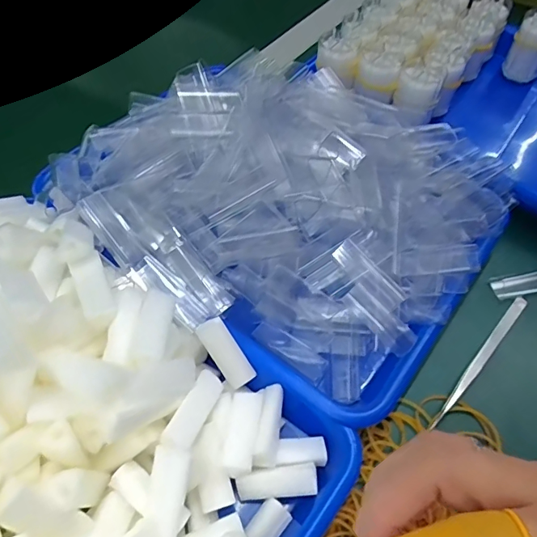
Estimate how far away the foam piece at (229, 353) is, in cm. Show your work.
Opposite edges: (205, 322), (246, 384)
Real size parallel to the image plane ≈ 4.7 cm
Size in pixels = √((246 − 205)² + (384 − 322)²) = 74 px
Focal length ≈ 470 px
Depth = focal length × real size ÷ size in pixels = 470 × 4.7 ÷ 74 = 29.9 cm
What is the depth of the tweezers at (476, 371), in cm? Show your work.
Opposite edges: (523, 298), (431, 430)
Real size parallel to the image plane ≈ 11.6 cm
Size in pixels = √((523 − 431)² + (430 − 298)²) = 161 px
Depth = focal length × real size ÷ size in pixels = 470 × 11.6 ÷ 161 = 33.9 cm
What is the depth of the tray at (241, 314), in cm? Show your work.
Opposite edges: (30, 190), (498, 71)
Real size parallel to the image plane ≈ 38.0 cm
Size in pixels = √((498 − 30)² + (190 − 71)²) = 483 px
Depth = focal length × real size ÷ size in pixels = 470 × 38.0 ÷ 483 = 37.0 cm
